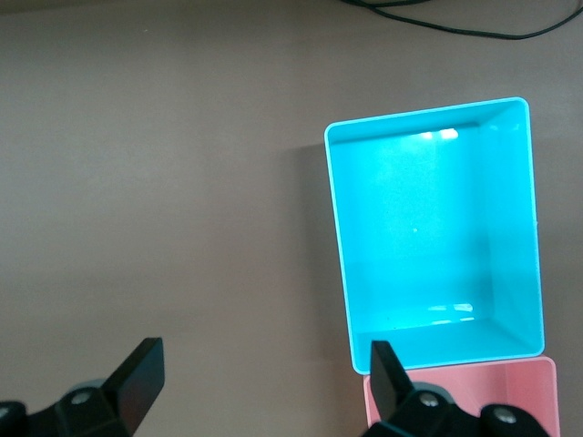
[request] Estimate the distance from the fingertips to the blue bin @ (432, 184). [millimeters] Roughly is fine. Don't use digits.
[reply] four hundred twenty-six millimetres
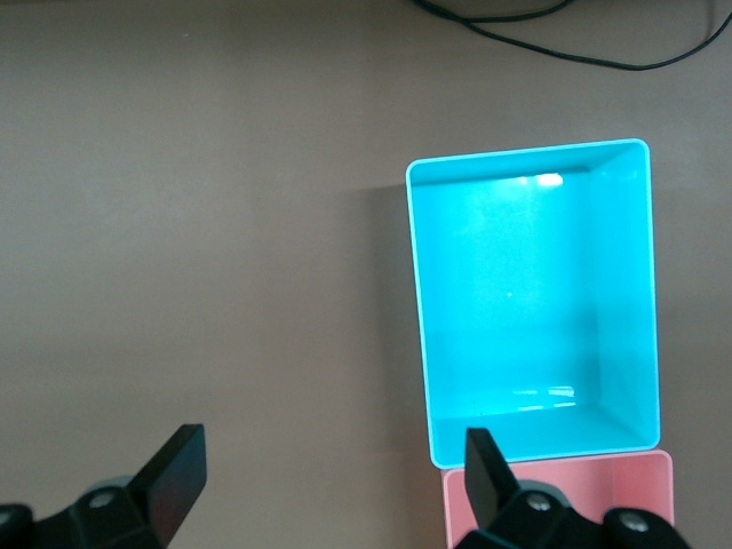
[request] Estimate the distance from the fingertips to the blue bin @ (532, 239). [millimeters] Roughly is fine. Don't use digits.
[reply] four hundred thirty-six millimetres
